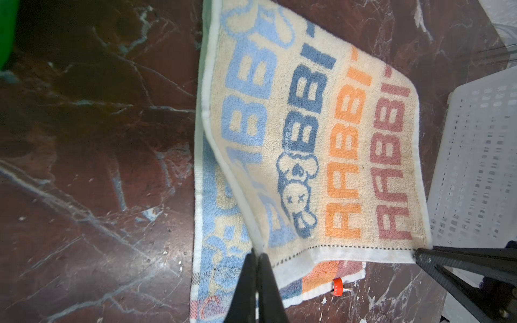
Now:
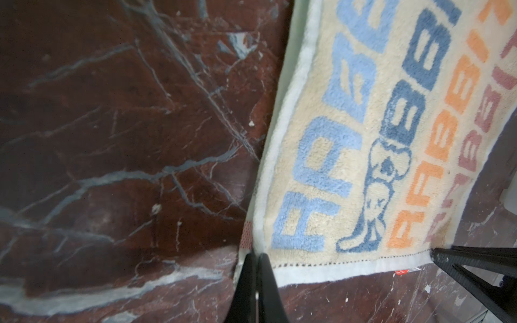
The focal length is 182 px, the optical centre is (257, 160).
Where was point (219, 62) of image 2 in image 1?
[137, 227]
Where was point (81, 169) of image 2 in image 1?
[49, 310]
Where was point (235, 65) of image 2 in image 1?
[148, 225]
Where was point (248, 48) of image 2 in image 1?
[156, 214]
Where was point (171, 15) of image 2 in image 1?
[104, 215]
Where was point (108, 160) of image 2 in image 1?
[66, 301]
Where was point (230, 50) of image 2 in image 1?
[144, 219]
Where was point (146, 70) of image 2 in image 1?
[89, 247]
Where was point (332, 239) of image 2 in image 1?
hidden
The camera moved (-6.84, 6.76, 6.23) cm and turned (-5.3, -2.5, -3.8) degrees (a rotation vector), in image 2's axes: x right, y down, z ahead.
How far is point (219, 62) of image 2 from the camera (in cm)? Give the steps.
Match in image 1: (137, 227)
Lens distortion: small, but non-square pixels can throw off triangulation
Depth by eye ≈ 7.9 cm
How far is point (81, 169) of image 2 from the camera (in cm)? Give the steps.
Match in image 1: (49, 310)
Lens distortion: small, but non-square pixels can throw off triangulation
Depth by eye ≈ 6.9 cm
